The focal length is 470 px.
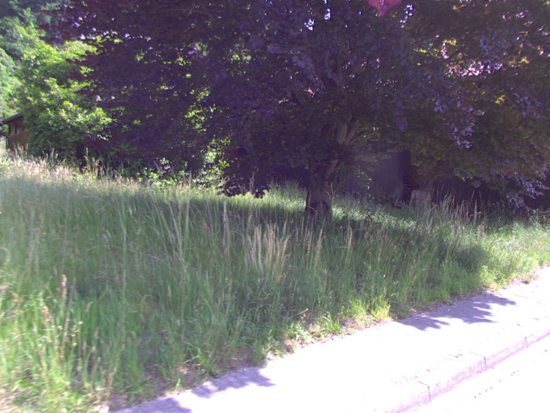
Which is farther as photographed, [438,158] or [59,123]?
[59,123]

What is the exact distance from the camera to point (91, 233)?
575 centimetres

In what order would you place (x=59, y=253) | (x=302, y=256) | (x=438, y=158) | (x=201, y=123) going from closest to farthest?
(x=59, y=253) → (x=201, y=123) → (x=302, y=256) → (x=438, y=158)

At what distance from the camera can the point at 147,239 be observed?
5.55 meters

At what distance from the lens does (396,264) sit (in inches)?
249

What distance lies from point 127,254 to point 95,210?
6.46ft

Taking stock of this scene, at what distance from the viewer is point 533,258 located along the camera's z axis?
9.27 meters

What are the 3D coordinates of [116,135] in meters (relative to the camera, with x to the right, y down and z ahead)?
(-2.16, -0.93, 6.26)

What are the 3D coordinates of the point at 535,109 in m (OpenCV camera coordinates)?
(3.19, -1.16, 6.18)

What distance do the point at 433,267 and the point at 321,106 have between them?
2779 millimetres

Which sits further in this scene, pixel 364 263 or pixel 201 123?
pixel 364 263

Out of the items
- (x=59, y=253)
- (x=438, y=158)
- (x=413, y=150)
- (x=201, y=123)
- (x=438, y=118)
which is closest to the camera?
(x=59, y=253)

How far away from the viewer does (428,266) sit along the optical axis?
21.7 ft

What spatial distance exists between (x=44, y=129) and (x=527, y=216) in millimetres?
15623

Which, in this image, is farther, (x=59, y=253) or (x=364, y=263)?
(x=364, y=263)

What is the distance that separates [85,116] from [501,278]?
37.9 ft

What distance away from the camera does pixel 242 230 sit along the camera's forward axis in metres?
6.18

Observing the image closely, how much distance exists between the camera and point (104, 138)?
6214 millimetres

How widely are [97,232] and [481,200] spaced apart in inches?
553

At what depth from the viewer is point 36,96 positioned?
48.7 feet

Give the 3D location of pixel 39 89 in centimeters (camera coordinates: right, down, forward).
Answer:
(-776, -372, 1487)

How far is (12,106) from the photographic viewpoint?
1622cm

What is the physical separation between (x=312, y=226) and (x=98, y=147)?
3.56 meters
